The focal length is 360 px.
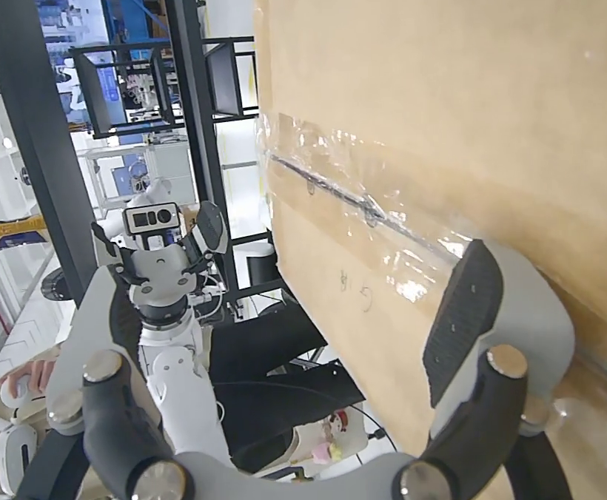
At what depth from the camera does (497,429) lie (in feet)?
0.213

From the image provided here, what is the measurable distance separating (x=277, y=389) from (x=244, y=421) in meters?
0.102

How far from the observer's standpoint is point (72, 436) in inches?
2.99

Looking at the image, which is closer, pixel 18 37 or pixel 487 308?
pixel 487 308

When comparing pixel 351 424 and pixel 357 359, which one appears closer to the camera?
pixel 357 359

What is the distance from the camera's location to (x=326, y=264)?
0.762 feet

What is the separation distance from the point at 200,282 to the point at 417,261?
33.9 centimetres

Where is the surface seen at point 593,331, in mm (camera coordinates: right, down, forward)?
(70, 20, 84)

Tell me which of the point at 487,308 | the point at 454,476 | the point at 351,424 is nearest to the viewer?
the point at 454,476

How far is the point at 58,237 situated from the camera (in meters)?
0.693

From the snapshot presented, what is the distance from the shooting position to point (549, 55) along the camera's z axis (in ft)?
0.246

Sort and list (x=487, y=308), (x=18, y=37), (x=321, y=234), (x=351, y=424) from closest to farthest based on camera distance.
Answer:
1. (x=487, y=308)
2. (x=321, y=234)
3. (x=18, y=37)
4. (x=351, y=424)

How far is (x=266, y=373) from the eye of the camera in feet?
3.094

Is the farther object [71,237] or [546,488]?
[71,237]

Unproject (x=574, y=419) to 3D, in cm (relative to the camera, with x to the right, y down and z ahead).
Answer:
(7.2, 4.6, 9.3)

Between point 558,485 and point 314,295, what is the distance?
0.666 ft

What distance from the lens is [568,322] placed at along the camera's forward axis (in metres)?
0.078

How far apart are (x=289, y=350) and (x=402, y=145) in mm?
907

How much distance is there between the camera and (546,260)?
3.58 inches

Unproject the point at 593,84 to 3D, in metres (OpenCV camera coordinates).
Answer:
(0.061, -0.034, 0.068)

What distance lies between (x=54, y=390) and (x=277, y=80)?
0.690 feet

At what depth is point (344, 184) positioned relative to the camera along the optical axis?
18.4cm

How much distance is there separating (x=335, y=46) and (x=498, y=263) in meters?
0.124
